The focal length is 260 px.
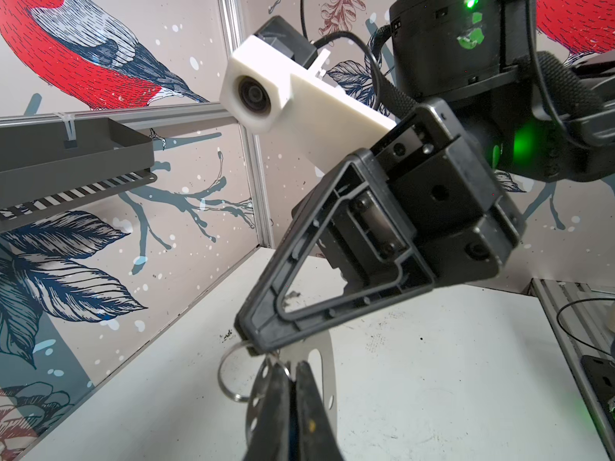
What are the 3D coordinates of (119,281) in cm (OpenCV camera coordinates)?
(-38.4, 9.6, 50.5)

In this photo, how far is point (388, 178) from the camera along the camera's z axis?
0.126 m

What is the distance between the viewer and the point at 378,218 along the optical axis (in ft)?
0.384

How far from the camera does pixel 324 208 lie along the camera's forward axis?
112 millimetres

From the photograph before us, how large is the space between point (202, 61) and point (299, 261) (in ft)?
2.340

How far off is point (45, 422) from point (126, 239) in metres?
0.308

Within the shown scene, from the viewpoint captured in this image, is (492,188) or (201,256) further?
(201,256)

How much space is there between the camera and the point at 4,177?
0.233 metres

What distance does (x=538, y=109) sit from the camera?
6.24 inches

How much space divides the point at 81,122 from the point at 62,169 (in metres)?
0.148

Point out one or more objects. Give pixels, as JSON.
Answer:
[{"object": "thin grey plate", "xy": [323, 359]}, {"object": "wire ring", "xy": [231, 377]}]

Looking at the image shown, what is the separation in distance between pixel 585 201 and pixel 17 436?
1059mm

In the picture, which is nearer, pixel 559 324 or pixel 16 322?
pixel 16 322

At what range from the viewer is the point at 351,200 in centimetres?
11.6

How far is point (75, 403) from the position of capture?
0.443 meters

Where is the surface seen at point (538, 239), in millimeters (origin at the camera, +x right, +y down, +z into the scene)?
(494, 17, 595)

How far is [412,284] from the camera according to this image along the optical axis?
11.9 centimetres

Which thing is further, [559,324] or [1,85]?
[559,324]
